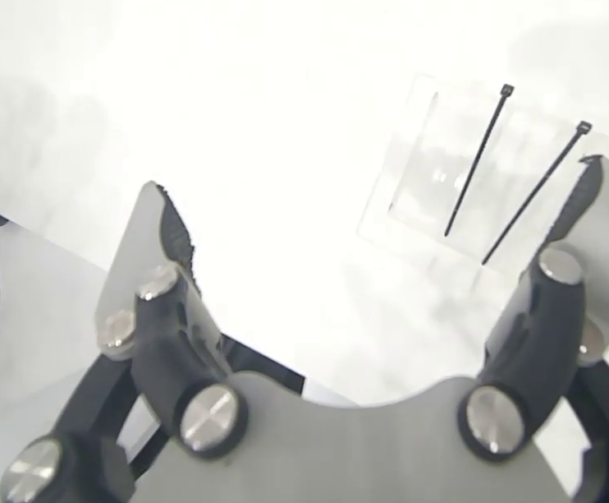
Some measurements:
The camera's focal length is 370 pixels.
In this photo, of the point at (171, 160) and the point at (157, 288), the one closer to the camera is the point at (157, 288).
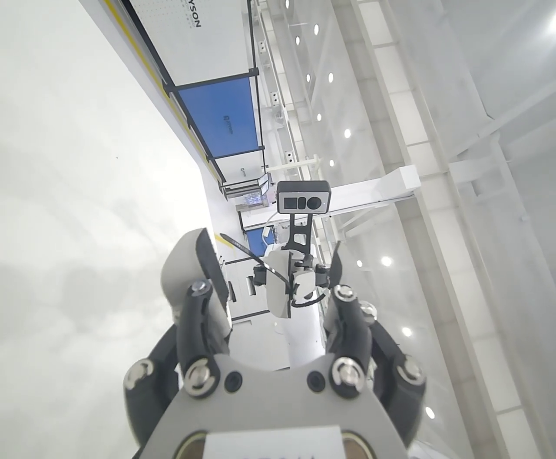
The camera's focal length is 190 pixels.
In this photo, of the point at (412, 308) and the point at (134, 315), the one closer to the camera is the point at (134, 315).
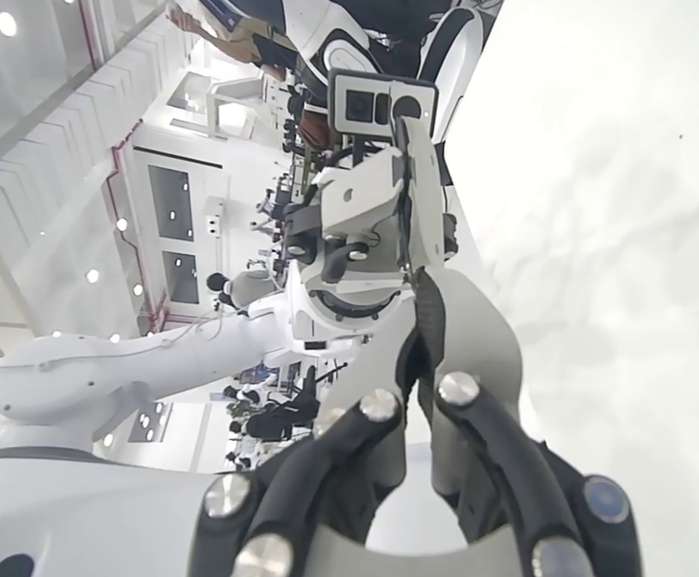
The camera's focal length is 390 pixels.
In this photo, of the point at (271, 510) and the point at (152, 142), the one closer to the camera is the point at (271, 510).
